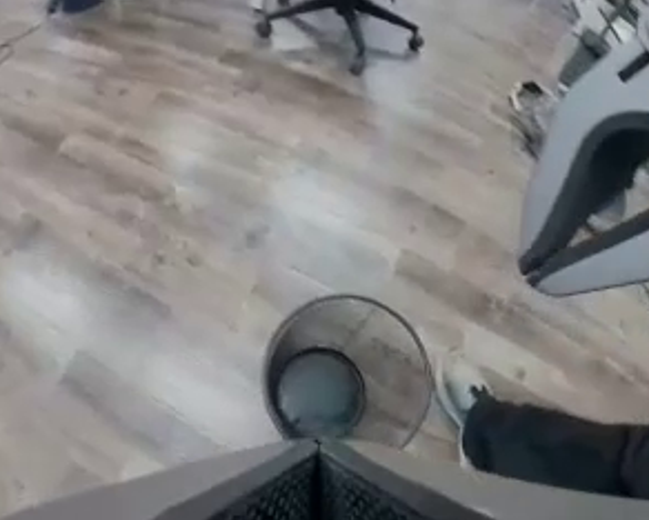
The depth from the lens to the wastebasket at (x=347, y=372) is 0.68 metres.
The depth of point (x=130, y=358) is 0.62 metres.
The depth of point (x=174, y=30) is 1.16 metres.
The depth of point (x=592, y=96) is 0.11 metres.
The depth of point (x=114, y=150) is 0.85 metres.
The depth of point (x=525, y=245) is 0.15 metres.
